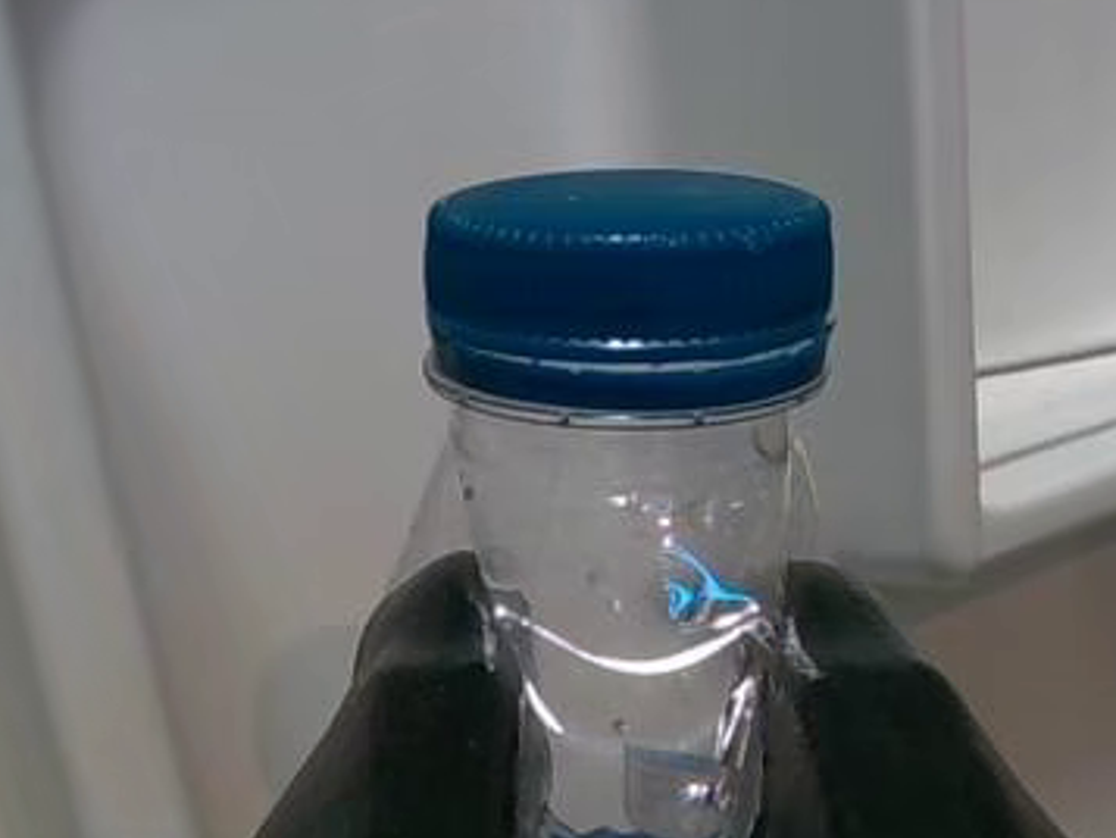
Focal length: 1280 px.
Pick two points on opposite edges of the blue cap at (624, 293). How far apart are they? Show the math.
Physical span ≈ 2.7 cm
Endpoints: (426, 293), (833, 293)
Span in the image = 833 - 426 = 407 px
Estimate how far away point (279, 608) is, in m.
0.20
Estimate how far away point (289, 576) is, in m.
0.20
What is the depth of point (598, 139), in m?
0.21
